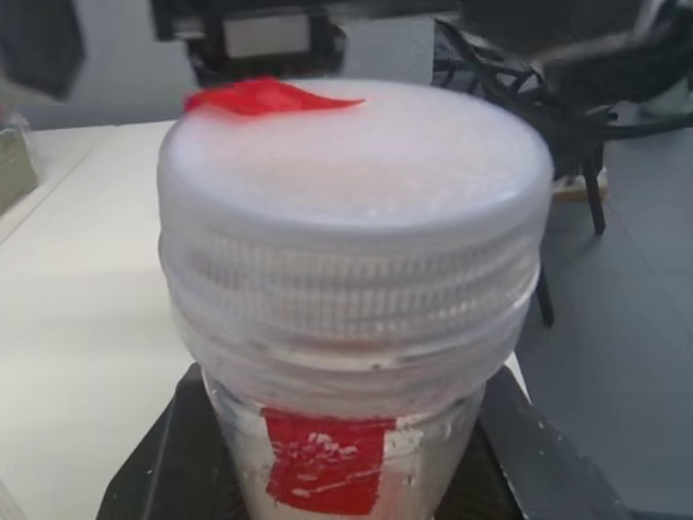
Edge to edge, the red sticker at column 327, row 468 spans 0.4 inches.
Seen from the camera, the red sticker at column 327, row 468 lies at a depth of 2.2 inches.
